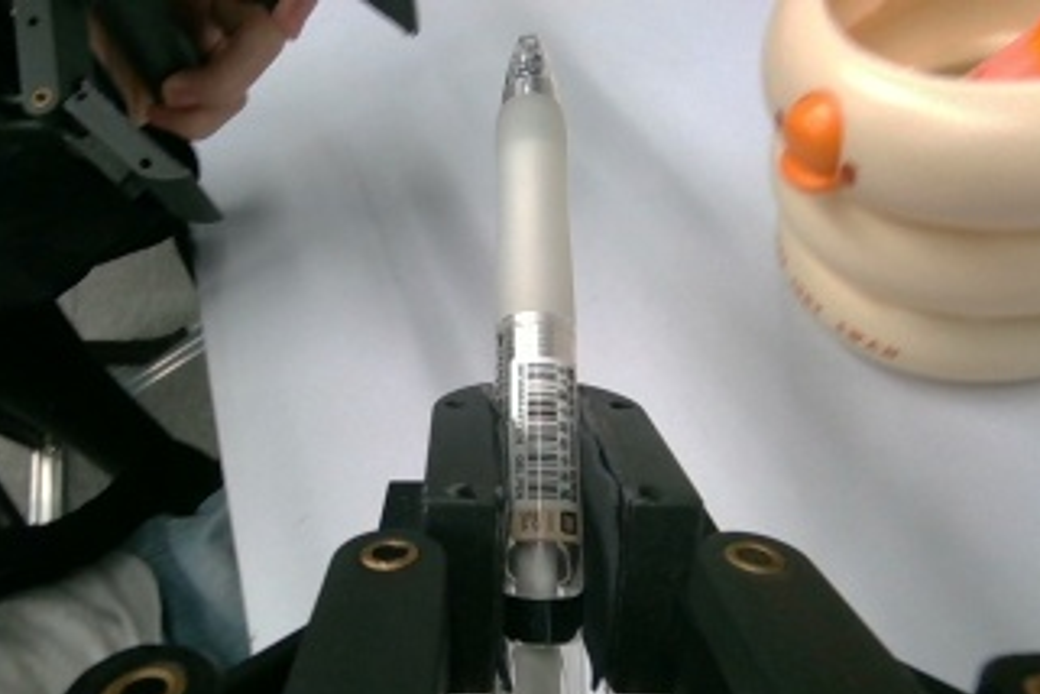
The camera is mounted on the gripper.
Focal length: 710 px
Please check if the orange beak-like knob seen at x=814, y=170's width goes beyond 1.1 inches. (Y/N)
Answer: N
